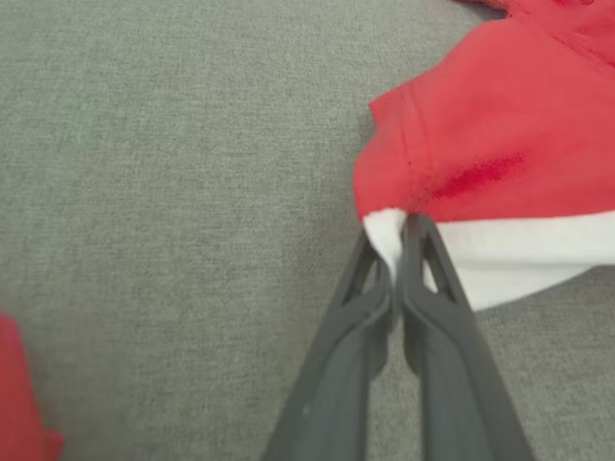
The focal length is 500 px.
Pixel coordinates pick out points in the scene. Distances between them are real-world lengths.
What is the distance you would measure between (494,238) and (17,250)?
0.418 ft

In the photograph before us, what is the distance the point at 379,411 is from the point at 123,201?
0.094m

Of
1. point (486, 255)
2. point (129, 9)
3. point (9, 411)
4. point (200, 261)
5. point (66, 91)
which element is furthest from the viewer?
point (129, 9)

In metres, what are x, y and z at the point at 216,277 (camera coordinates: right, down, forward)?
(-0.025, 0.013, 0.144)

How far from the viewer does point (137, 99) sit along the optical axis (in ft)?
0.599

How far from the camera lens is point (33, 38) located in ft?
0.675

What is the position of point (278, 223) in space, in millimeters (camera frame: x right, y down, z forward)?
(-9, -2, 154)

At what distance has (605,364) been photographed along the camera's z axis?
0.441 feet

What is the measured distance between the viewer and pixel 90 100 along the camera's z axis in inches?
7.15

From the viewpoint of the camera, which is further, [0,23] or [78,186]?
[0,23]

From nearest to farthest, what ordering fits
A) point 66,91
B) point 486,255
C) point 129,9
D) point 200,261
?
point 486,255
point 200,261
point 66,91
point 129,9

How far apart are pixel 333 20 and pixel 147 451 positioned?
183mm

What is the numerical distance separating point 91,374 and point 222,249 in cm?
4.3

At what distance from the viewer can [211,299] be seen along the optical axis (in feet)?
0.461

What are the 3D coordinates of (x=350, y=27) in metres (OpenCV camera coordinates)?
(0.018, -0.092, 0.219)

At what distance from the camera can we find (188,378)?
130mm

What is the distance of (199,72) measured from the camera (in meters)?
0.193

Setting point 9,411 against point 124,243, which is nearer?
point 9,411

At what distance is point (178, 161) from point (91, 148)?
0.027m

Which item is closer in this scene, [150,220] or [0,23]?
[150,220]

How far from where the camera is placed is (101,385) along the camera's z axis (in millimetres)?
128

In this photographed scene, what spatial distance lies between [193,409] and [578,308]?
0.110 meters

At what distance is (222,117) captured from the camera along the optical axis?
178mm
